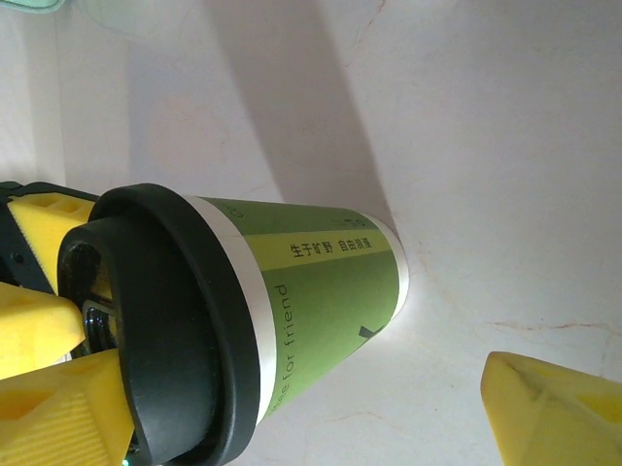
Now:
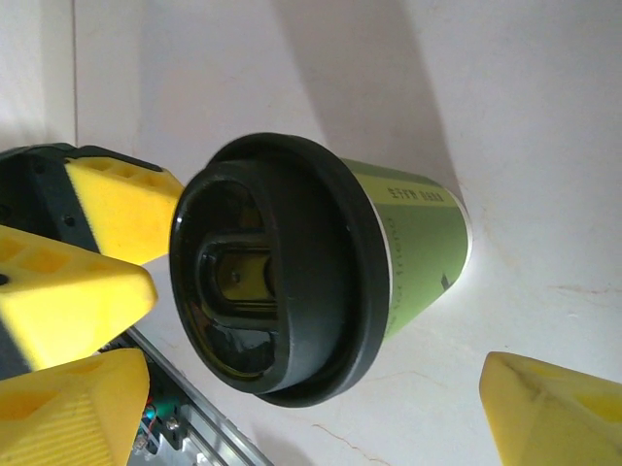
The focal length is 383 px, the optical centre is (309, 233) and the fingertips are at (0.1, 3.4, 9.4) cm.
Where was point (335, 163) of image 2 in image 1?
[195, 229]
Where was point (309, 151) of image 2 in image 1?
[167, 212]
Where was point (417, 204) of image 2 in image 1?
[328, 259]
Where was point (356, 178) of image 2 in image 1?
[223, 246]
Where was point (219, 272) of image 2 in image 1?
[109, 333]
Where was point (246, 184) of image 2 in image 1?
[99, 252]
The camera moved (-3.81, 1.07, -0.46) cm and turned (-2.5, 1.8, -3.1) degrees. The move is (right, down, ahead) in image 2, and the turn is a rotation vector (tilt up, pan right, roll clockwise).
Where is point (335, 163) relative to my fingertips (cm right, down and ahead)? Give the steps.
In image 1: (195, 229)
Lens distortion: small
Corrected for the turn = (195, 229) rotated by (2.5, -1.8, 3.1) degrees = (182, 206)
Shift in x = 182 - 335 = -153 px
Pixels from centre = 182 - 309 = -127 px
Depth = (focal length * move right - pixels from centre * move ahead) / shift = (383 * (-3.81) - (-127) * (-0.46)) / (-153) = (-1459.23 - 58.42) / (-153) = -1517.65 / (-153) = 9.9 cm
Right of the camera = (x - centre x) * depth / focal length = (335 - 309) * 9.9 / 383 = 0.7 cm
Down from the camera = (y - centre y) * depth / focal length = (163 - 233) * 9.9 / 383 = -1.8 cm
From the fingertips = (right, down, depth) - fingertips = (0.7, -1.8, 9.9) - (0.1, 3.4, 9.4) = (0.6, -5.2, 0.5) cm
Between the fingers? no
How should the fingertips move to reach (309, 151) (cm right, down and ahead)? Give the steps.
In image 1: (167, 212)
Lens distortion: small
Corrected for the turn = (167, 212) rotated by (2.5, -1.8, 3.1) degrees = (154, 187)
Shift in x = 154 - 309 = -155 px
Pixels from centre = 154 - 309 = -155 px
Depth = (focal length * move right - pixels from centre * move ahead) / shift = (383 * (-3.81) - (-155) * (-0.46)) / (-155) = (-1459.23 - 71.3) / (-155) = -1530.53 / (-155) = 9.9 cm
Right of the camera = (x - centre x) * depth / focal length = (309 - 309) * 9.9 / 383 = 0.0 cm
Down from the camera = (y - centre y) * depth / focal length = (151 - 233) * 9.9 / 383 = -2.1 cm
From the fingertips = (right, down, depth) - fingertips = (0.0, -2.1, 9.9) - (0.1, 3.4, 9.4) = (-0.1, -5.5, 0.5) cm
Between the fingers? no
